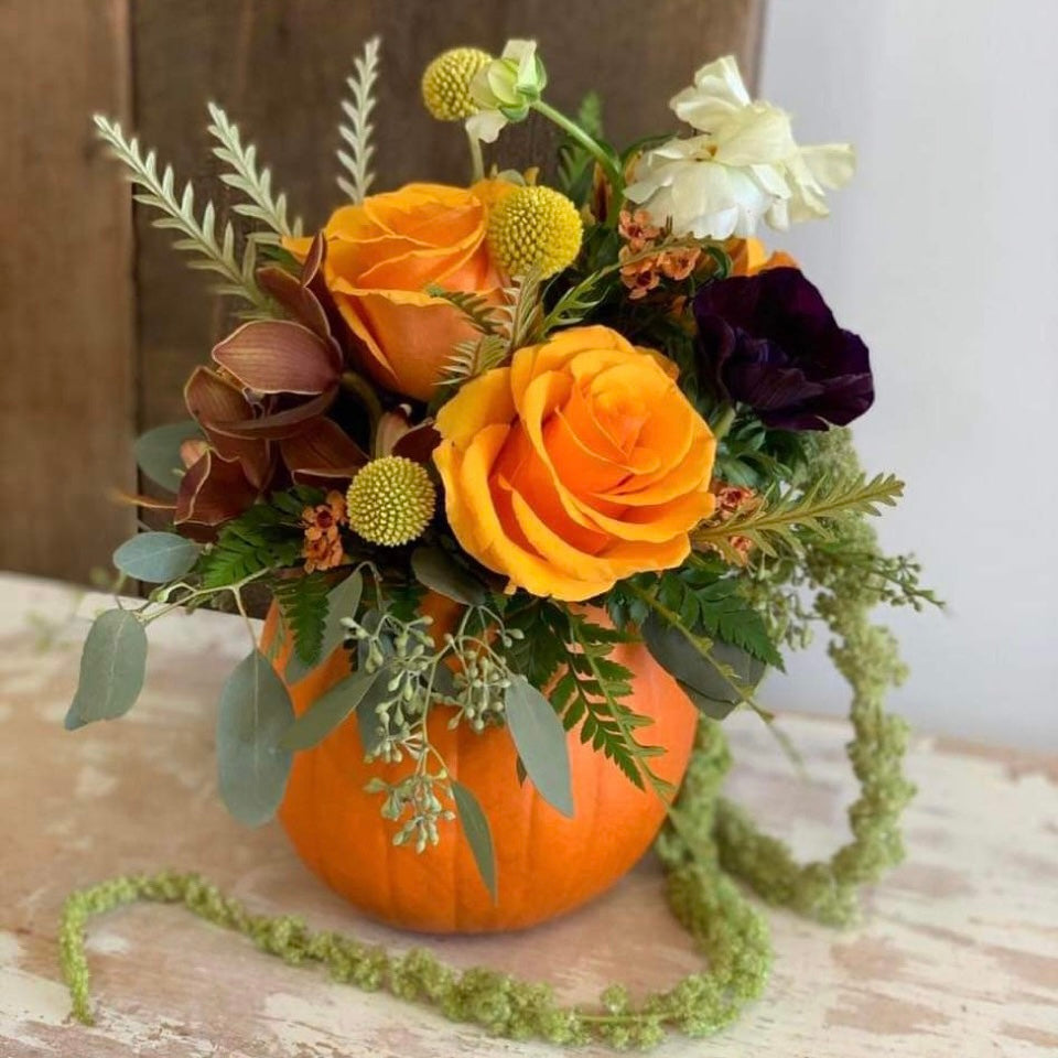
For the green amaranthus strand on table seen at column 688, row 888 and the floral arrangement seen at column 521, row 465, which is farther from the camera? green amaranthus strand on table
How long is the brown orchid bloom seen at column 268, row 407 in reality? Measure in metres. 0.087
Is the breadth of the floral arrangement seen at column 521, row 465 smaller than 0.4 meters? yes
What's the grasp width for the orange rose seen at column 574, row 465? Measure in metres. 0.075
How wide is the orange pumpkin seen at column 510, row 808 from the gripper's point of view? Measure in metres. 0.123
